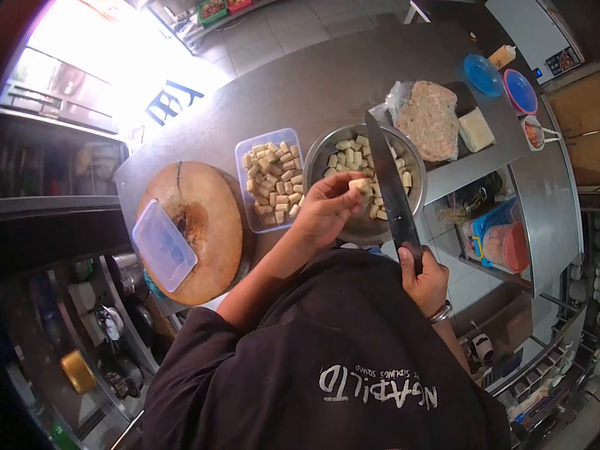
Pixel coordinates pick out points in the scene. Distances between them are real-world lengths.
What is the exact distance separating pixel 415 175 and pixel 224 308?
50.3 cm

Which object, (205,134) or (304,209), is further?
(205,134)

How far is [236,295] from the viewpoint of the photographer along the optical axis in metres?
0.39

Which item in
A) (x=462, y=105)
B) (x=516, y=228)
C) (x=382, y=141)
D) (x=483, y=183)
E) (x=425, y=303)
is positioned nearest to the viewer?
(x=382, y=141)

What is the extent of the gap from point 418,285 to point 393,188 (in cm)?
15.6

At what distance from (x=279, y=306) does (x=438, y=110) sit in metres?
0.61

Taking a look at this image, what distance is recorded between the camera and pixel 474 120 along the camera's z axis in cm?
46.0

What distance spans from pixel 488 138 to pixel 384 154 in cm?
50.4

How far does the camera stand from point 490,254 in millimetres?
887

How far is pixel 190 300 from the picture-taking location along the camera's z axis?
1.859 ft

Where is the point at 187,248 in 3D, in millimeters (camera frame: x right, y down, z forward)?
(-302, 61, 560)

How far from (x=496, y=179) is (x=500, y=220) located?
235mm

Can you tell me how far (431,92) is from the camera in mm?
486

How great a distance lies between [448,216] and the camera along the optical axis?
1.23m

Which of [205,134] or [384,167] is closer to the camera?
[384,167]

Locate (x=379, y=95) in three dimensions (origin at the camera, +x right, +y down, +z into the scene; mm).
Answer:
(211, -365, 541)

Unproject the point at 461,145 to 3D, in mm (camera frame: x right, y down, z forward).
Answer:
(454, -232, 512)

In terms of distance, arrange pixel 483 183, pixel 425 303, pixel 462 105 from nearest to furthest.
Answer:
pixel 425 303, pixel 462 105, pixel 483 183

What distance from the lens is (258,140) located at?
1.886 ft

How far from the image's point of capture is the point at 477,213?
1.00 meters

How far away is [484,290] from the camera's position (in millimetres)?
1220

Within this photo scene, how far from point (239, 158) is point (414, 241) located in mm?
445

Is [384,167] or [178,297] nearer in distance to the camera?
[384,167]
